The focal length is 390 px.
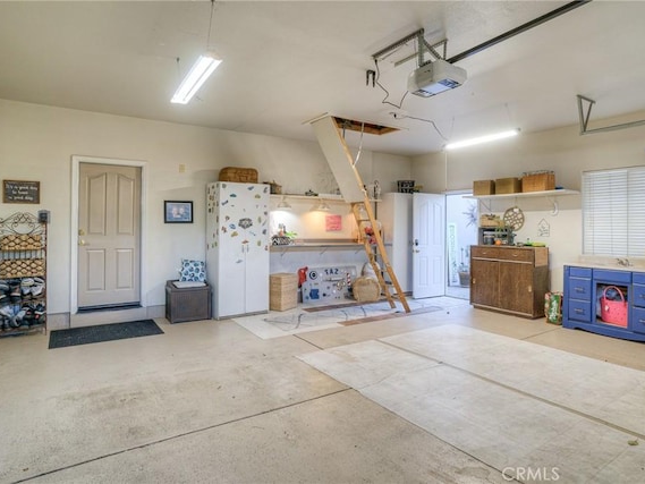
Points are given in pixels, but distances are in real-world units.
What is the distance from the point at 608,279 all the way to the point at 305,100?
15.2ft

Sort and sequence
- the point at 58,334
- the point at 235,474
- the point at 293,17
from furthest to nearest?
the point at 58,334
the point at 293,17
the point at 235,474

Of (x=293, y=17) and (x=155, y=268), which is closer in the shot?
(x=293, y=17)

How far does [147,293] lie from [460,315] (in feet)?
16.3

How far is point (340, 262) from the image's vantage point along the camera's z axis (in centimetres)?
801

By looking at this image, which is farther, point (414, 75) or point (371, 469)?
point (414, 75)

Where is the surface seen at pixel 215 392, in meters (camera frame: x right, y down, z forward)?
(-0.91, 1.29, 3.41)

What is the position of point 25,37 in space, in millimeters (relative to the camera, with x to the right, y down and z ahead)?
(-2585, -1780, 3541)

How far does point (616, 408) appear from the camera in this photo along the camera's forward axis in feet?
9.94

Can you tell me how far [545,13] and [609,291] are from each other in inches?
156

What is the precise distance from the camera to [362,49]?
3.63m

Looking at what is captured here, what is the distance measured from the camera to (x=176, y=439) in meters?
2.69

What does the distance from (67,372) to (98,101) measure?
3423mm

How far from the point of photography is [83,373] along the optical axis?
3.89 meters

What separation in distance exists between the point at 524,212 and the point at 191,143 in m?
5.73

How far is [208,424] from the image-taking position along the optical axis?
2.88m

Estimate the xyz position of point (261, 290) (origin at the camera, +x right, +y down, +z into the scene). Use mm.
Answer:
(-985, 789, 6435)

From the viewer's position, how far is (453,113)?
18.4ft

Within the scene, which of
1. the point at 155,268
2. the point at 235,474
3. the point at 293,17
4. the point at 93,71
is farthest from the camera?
the point at 155,268

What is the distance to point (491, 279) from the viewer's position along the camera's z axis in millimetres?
6591

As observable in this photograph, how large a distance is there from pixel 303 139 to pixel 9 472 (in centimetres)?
624

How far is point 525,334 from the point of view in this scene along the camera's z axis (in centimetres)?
519

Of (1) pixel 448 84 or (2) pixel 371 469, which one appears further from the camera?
(1) pixel 448 84
